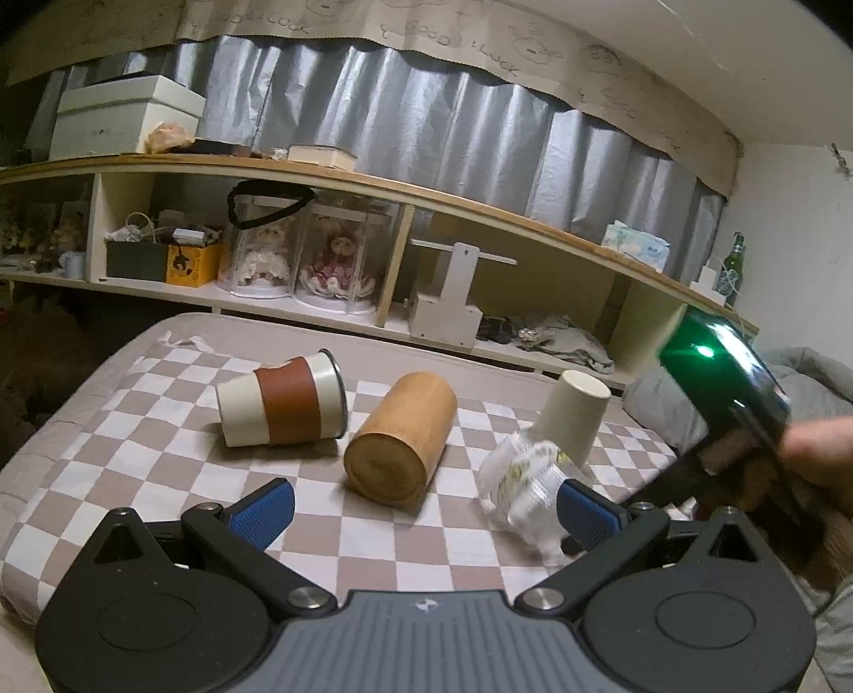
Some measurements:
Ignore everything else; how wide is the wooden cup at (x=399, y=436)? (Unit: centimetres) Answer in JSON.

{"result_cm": 6.6}

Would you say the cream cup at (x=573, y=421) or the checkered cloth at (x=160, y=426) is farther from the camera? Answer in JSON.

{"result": "cream cup"}

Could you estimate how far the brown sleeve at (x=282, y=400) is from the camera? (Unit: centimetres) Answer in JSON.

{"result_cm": 30.2}

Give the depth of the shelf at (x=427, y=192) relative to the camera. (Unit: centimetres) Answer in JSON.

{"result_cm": 64.9}

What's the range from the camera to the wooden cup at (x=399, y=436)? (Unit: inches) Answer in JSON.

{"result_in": 11.1}

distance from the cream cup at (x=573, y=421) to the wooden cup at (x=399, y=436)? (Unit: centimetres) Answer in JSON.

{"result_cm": 18.2}

